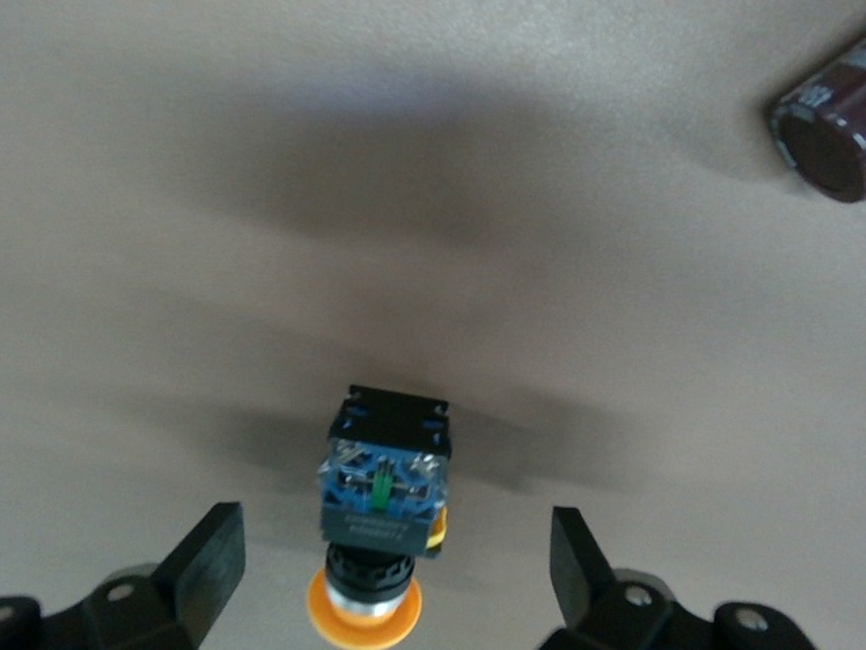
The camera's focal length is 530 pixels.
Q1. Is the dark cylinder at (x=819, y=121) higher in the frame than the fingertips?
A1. Yes.

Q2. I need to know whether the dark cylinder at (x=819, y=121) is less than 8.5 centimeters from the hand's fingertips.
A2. No.

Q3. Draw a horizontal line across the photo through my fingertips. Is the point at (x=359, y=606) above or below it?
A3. Below.

